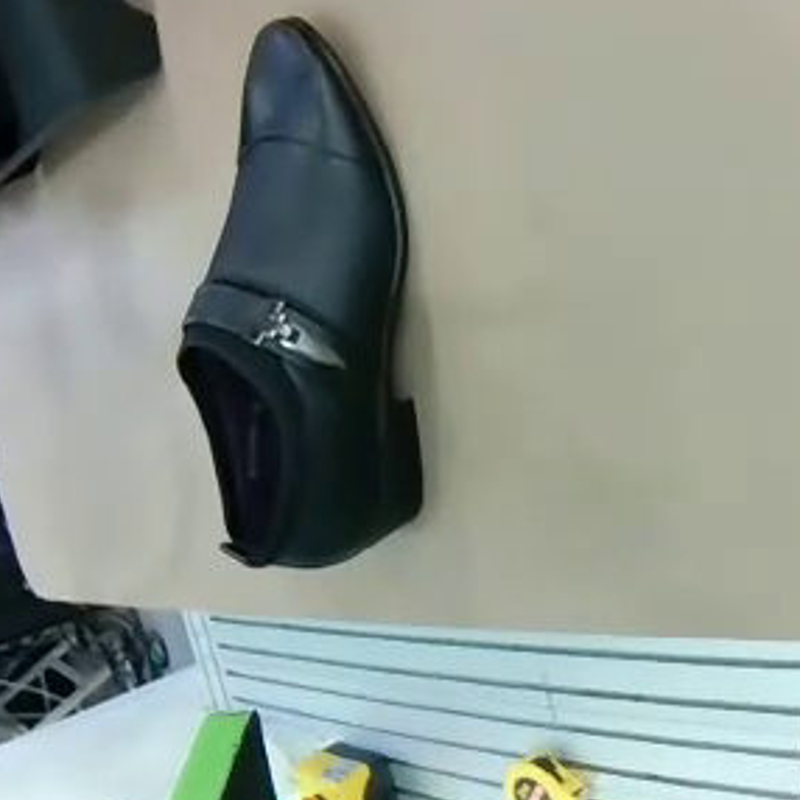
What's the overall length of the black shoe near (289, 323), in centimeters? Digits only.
27.4

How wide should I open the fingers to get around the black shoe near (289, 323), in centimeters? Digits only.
10.1

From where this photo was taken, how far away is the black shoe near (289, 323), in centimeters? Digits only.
46.2

